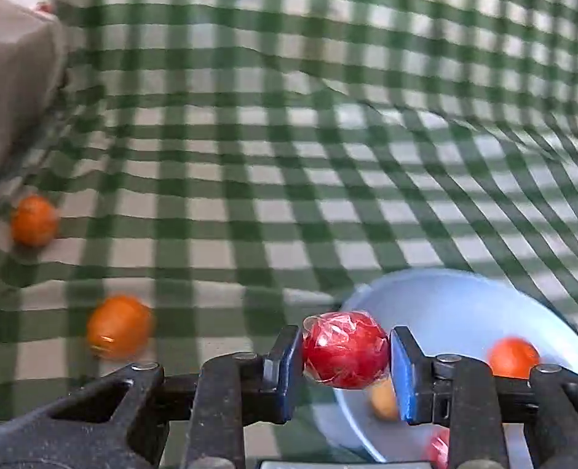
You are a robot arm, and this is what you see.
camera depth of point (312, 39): 56.2 centimetres.
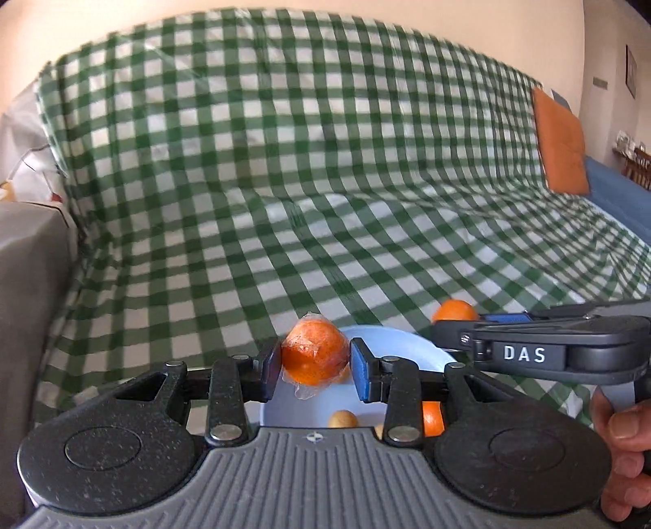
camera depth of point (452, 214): 53.0 centimetres.
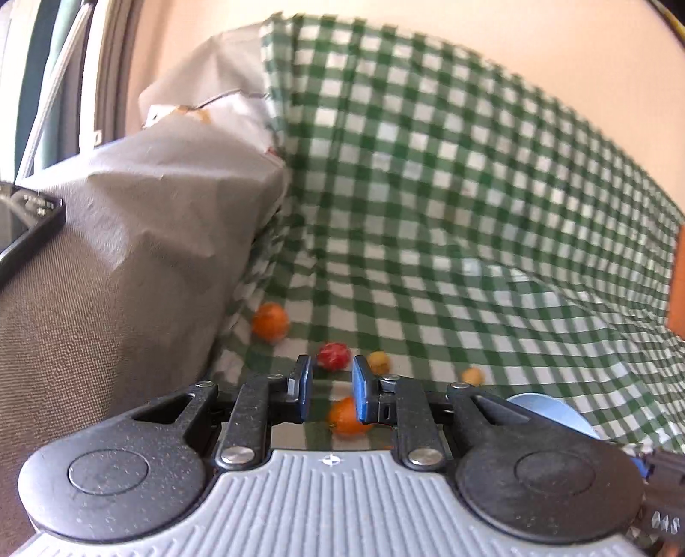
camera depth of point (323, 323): 35.4 centimetres.
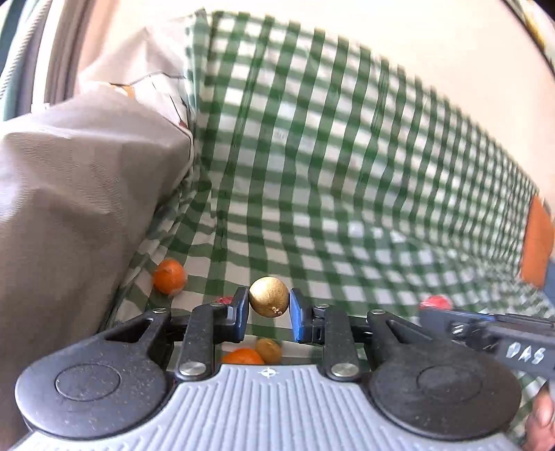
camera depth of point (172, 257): 30.6 centimetres.
